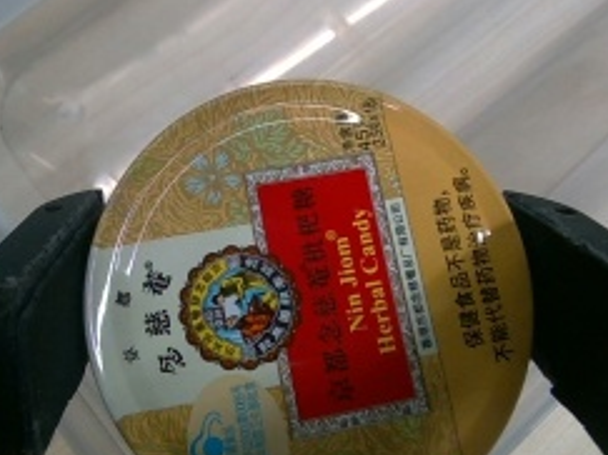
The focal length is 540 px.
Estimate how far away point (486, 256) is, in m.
0.081
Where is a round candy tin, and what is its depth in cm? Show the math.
Pixel: (309, 328)
Edge pixels: (88, 285), (529, 285)
Size in pixels = 529 - 88 = 441 px
Actual size ≈ 6.5 cm
Depth = focal length · actual size / size in pixels = 540 · 6.5 / 441 = 8.0 cm
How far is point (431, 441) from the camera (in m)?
0.077
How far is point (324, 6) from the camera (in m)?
0.227
